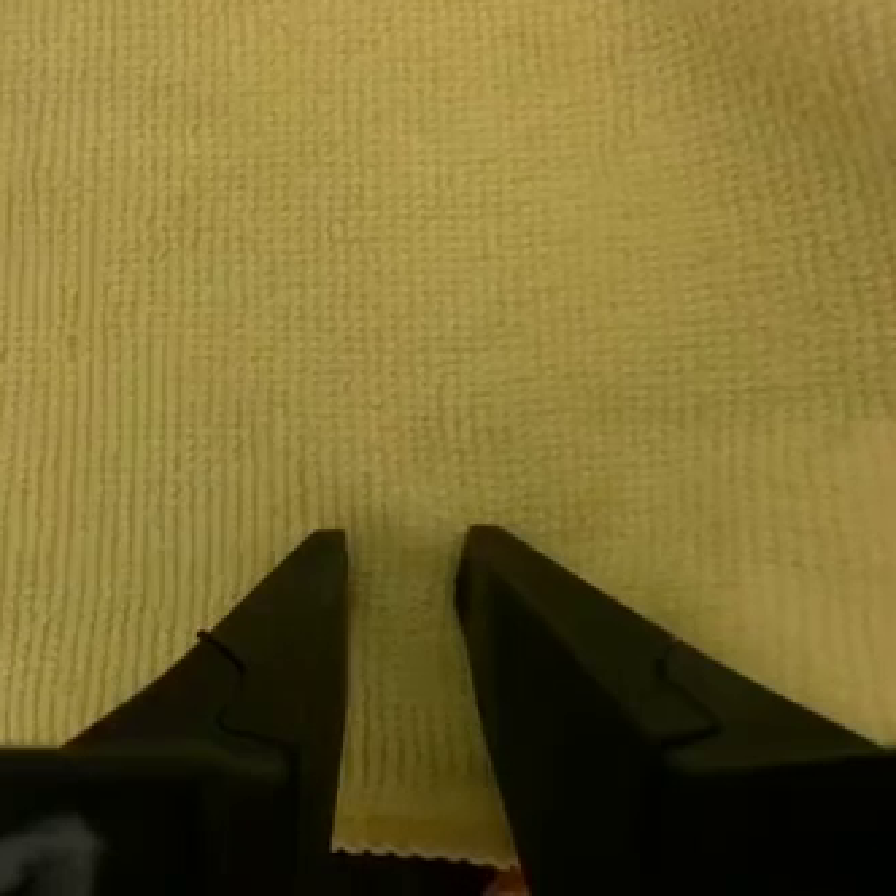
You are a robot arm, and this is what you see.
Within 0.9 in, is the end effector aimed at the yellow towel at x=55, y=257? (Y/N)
N
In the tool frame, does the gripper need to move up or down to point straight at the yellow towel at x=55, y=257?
up
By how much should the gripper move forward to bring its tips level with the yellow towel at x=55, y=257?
2.3 cm
